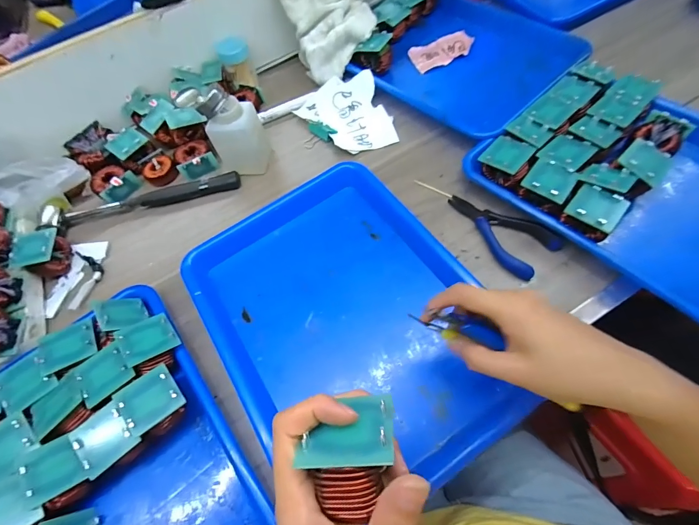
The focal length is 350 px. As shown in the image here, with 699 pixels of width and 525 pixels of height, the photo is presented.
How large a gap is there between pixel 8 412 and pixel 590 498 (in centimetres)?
60.1

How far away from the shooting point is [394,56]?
58.1 centimetres

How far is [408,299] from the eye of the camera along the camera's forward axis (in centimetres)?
37.3

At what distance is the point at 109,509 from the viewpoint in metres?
0.321

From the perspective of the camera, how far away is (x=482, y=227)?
397 mm

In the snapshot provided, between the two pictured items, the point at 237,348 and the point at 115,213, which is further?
the point at 115,213

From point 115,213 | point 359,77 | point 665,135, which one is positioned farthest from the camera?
point 359,77

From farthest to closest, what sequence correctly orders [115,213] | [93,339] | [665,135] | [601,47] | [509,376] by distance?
[601,47] → [115,213] → [665,135] → [93,339] → [509,376]

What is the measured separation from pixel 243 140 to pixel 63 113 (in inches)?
11.31

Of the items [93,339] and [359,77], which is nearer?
[93,339]

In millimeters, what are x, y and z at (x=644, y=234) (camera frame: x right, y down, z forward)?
(324, -30, 385)

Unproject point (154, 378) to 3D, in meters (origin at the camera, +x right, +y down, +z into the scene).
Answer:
(-0.177, 0.105, 0.317)

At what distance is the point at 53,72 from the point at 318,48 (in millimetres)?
362

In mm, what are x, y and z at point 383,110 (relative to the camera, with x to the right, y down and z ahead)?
(49, -222, 510)

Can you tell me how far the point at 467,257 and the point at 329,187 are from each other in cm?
18.4

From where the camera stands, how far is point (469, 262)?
1.283 ft

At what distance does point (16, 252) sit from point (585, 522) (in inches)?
27.94

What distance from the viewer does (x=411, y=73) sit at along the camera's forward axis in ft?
1.833

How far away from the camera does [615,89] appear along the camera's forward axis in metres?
0.430

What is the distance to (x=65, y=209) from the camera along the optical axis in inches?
19.50

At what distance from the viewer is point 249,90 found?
544 mm

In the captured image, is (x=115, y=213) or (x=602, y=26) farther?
(x=602, y=26)

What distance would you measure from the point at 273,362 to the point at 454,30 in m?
0.609
